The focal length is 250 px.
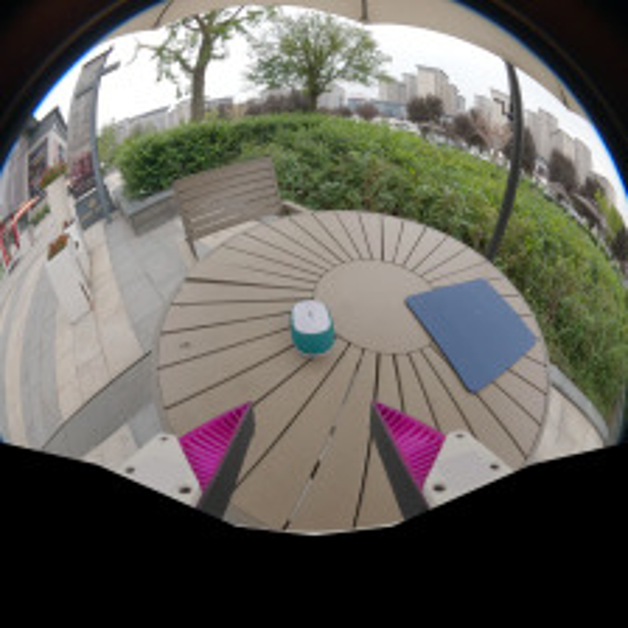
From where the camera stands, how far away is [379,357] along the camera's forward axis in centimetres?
33.9

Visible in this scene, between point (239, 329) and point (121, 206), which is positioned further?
point (121, 206)

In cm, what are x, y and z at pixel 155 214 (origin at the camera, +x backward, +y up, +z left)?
(-218.7, 112.2, 180.8)

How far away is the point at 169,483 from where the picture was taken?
6.0cm

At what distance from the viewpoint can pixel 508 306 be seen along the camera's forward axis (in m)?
0.41

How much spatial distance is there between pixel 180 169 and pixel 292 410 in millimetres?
3272

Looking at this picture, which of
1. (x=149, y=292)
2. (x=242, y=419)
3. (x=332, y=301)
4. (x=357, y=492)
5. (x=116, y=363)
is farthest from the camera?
(x=149, y=292)

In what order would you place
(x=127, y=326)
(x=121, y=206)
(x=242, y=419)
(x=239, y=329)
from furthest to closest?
(x=121, y=206), (x=127, y=326), (x=239, y=329), (x=242, y=419)

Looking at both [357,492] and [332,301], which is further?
[332,301]

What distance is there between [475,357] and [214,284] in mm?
479

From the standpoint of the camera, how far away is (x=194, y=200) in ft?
2.77

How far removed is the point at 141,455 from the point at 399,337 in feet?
1.16

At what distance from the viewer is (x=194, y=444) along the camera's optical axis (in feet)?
0.32

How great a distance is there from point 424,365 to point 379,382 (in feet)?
0.25

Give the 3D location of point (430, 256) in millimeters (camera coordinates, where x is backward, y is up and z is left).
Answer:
(-530, 135, -277)

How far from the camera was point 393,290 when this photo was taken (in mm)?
438

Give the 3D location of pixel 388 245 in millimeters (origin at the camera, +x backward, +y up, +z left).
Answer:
(-555, 162, -177)

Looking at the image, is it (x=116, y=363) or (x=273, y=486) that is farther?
(x=116, y=363)

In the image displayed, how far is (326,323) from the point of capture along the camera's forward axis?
337mm

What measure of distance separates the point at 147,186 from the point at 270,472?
329.0 centimetres

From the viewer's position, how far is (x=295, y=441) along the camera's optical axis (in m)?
0.25

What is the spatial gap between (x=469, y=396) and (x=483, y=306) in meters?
0.22

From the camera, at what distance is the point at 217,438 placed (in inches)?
4.23
